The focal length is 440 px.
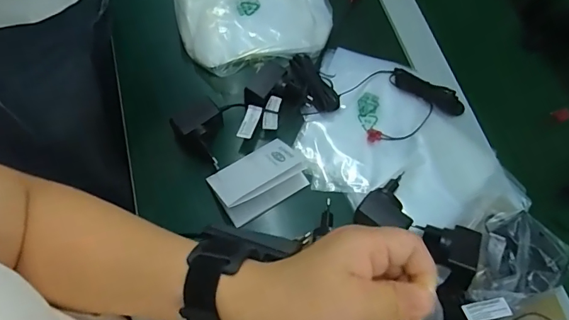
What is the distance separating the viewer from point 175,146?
0.681m

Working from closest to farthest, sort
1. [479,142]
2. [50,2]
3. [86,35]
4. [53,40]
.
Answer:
[50,2] < [53,40] < [86,35] < [479,142]

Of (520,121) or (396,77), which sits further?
(520,121)

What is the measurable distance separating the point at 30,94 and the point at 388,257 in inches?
17.37

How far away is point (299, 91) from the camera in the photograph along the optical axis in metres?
0.563

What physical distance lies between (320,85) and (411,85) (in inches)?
4.87

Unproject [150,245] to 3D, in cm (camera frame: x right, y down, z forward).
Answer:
(-9.0, 5.8, 29.3)

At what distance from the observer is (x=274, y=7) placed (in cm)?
61.8

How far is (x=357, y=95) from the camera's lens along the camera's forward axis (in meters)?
0.584

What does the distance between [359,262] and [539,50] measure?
0.590 meters

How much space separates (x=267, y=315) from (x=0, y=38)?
1.234ft

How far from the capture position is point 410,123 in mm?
563

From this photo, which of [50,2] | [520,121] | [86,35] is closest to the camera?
[50,2]

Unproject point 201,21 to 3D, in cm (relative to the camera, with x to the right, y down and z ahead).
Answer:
(-11.3, -18.9, 59.6)

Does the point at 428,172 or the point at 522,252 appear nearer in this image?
the point at 522,252

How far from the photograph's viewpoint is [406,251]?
0.249 m

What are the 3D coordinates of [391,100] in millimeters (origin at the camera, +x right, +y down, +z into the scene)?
(142, -79, 581)

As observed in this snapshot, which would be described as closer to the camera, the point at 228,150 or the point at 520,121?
the point at 228,150

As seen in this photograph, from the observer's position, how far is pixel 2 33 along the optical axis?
41.7 centimetres

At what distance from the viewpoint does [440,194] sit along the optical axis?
1.731 feet

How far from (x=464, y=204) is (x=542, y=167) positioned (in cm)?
17.8

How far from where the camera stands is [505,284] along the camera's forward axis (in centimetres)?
44.8

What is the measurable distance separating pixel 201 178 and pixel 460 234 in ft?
1.319
